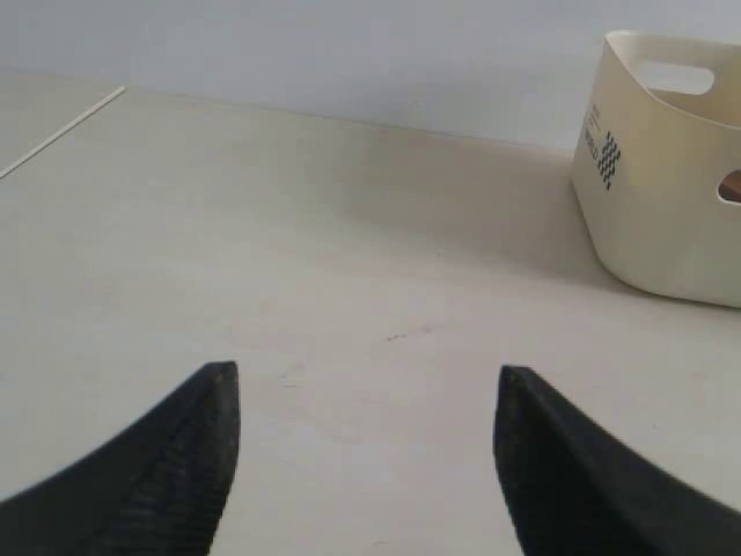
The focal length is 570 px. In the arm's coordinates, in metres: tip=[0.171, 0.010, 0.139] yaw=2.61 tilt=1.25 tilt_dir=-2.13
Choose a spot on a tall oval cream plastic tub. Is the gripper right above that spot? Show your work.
Tall oval cream plastic tub: at (679, 198)
Spot straight below the gripper: below the picture
Offset right in the picture ≈ 0.218 m
Offset up in the picture ≈ 0.255 m
Picture right, in the arm's axes = (cos(yaw), sin(yaw)) = (cos(2.61), sin(2.61)) = (-0.862, 0.507)
Picture up, in the arm's axes = (-sin(yaw), cos(yaw)) = (-0.507, -0.862)
Move = offset right × picture right + offset up × picture up = 0.218 × (-0.862, 0.507) + 0.255 × (-0.507, -0.862) = (-0.317, -0.109) m
Target = tip + move = (0.171, 0.010) + (-0.317, -0.109) = (-0.146, -0.099) m
Distance to move = √((-0.317)² + (-0.109)²) = 0.335 m
Lined up (within 0.02 m)? 0.335 ≥ 0.02, so no
